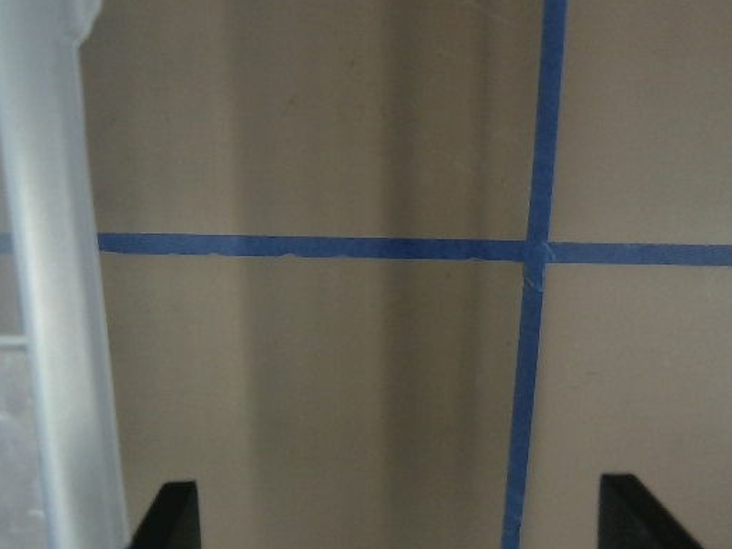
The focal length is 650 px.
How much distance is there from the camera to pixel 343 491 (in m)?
0.34

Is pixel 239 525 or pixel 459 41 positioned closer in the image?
pixel 459 41

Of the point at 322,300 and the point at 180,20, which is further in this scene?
the point at 322,300

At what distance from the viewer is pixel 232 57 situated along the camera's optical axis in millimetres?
283

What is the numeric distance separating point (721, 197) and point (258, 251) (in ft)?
0.71

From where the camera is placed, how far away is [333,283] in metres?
0.31

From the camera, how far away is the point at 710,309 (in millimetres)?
317

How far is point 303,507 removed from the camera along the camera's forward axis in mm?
344

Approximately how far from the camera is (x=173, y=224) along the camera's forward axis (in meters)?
0.30

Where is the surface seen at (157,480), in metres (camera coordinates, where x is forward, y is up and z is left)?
(0.338, -0.106, 0.107)

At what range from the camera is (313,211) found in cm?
30.2

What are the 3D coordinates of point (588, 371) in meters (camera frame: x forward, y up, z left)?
(0.325, -0.047, -0.109)

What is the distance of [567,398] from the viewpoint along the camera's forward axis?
1.079ft

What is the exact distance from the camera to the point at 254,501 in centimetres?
34.2

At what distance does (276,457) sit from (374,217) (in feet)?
0.44

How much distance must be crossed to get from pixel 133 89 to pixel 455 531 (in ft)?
0.89

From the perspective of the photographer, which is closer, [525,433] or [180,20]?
[180,20]

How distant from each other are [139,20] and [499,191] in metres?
0.18

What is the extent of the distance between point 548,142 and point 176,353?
20.2 cm

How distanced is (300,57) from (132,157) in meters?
0.09

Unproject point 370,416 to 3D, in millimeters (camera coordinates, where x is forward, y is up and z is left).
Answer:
(330, -71, -2)
